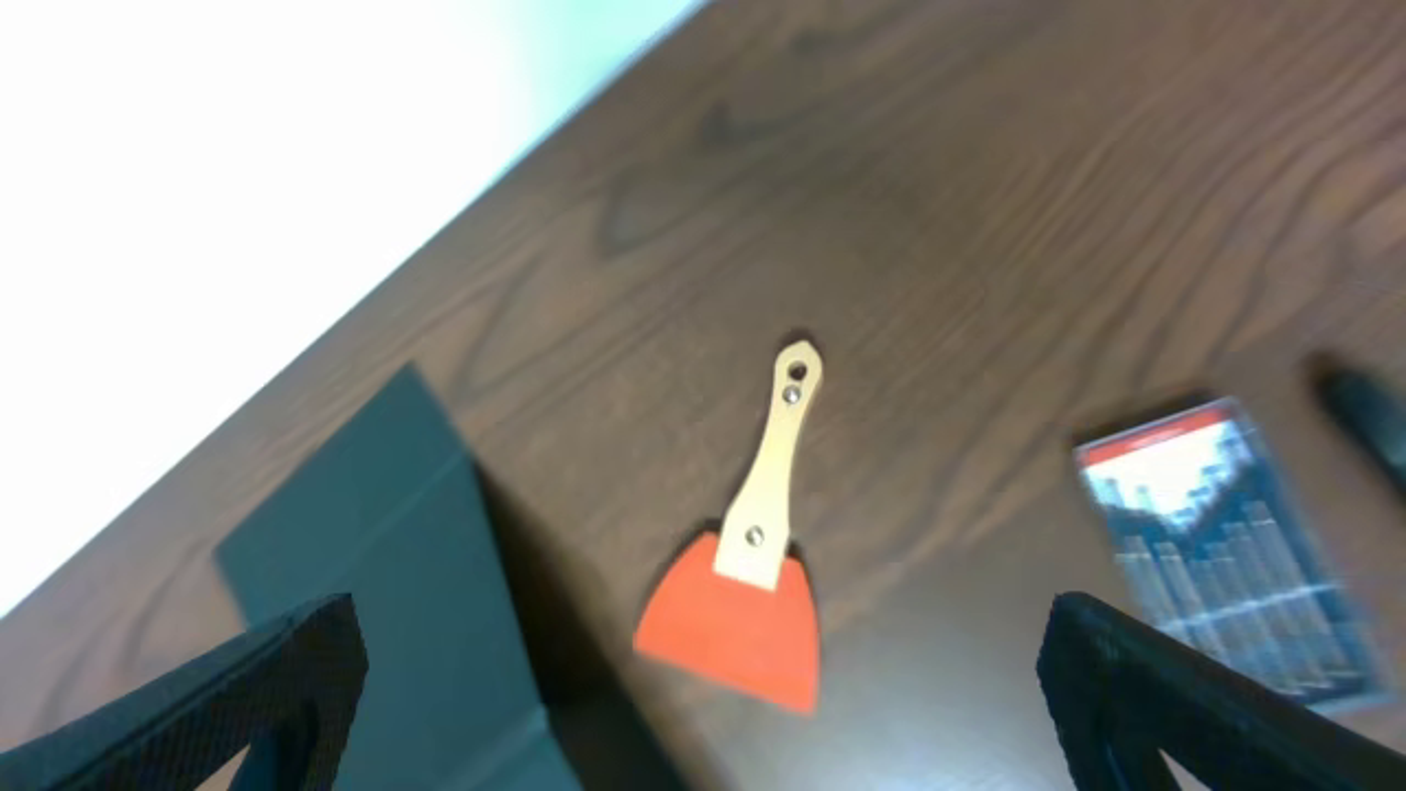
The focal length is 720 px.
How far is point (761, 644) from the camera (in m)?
0.372
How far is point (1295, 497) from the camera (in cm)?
31.4
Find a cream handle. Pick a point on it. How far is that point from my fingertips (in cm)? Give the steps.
Where the fingertips would meet: at (694, 654), depth ≈ 9.5 cm
Cream handle: at (750, 559), depth ≈ 37.8 cm
Ahead = object depth - fingertip depth = 37.8 - 9.5 = 28.3 cm
Right of the fingertips ≈ 2.9 cm
Down from the fingertips ≈ 5.4 cm
Total distance = sqrt(ahead^2 + right^2 + down^2) = sqrt(28.3^2 + 2.9^2 + 5.4^2) = 29.0 cm
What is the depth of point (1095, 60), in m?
0.370
